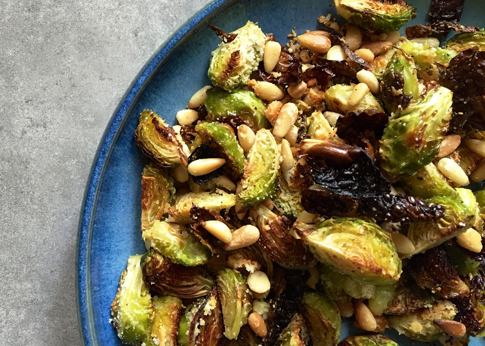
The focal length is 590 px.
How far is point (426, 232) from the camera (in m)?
0.205
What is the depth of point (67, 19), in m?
0.261
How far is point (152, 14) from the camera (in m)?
0.263
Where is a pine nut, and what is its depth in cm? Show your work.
Location: (204, 165)
Edges: (187, 170), (225, 161)
Apparent span = √((225 - 187)² + (170 - 161)²) = 39 px
Actual span ≈ 1.4 cm
Depth = focal length · actual span / apparent span = 590 · 1.4 / 39 = 21.2 cm
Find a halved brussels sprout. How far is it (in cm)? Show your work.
Location: (354, 249)
Edges: (295, 224), (401, 270)
Apparent span = √((401 - 295)² + (270 - 224)²) = 116 px
Actual span ≈ 3.8 cm
Depth = focal length · actual span / apparent span = 590 · 3.8 / 116 = 19.3 cm
